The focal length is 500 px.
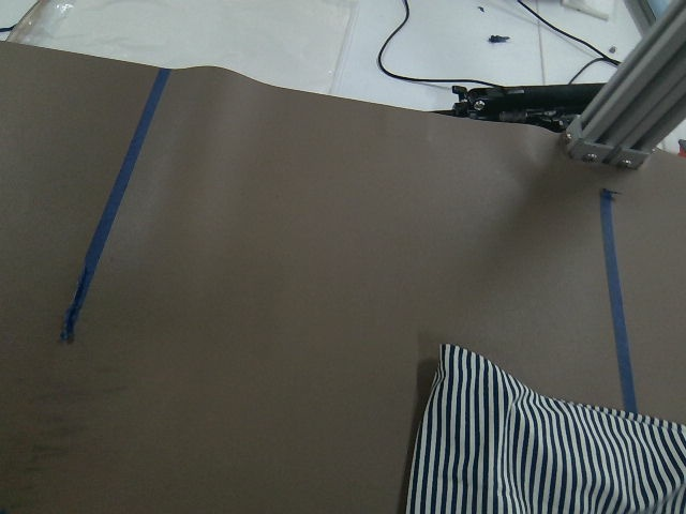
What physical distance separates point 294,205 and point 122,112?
0.549 ft

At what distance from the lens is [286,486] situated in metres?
0.310

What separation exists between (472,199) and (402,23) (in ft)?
1.177

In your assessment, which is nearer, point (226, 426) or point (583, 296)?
point (226, 426)

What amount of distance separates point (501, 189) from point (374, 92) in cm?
24.4

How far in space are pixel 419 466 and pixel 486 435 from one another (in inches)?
1.91

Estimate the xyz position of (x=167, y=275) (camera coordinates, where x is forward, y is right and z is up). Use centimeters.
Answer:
(36.1, -12.7, -1.1)

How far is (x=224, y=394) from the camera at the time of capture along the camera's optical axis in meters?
0.329

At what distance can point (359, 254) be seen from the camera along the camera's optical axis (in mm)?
385

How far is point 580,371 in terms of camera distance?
364mm

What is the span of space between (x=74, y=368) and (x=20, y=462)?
60 mm

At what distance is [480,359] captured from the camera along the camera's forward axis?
348 millimetres

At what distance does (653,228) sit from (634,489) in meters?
0.218

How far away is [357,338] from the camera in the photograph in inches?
14.02

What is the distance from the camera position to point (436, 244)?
0.396m

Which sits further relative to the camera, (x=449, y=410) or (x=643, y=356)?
(x=643, y=356)

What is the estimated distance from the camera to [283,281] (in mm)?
369

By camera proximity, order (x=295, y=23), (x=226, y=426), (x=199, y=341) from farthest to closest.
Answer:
(x=295, y=23), (x=199, y=341), (x=226, y=426)

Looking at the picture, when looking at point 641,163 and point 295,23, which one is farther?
point 295,23

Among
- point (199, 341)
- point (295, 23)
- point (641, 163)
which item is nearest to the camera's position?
point (199, 341)

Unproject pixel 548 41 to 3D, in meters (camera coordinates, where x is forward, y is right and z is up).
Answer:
(0.678, 0.279, 0.298)

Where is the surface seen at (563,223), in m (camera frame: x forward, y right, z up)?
(0.418, 0.184, 0.031)

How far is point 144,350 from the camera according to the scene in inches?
13.23
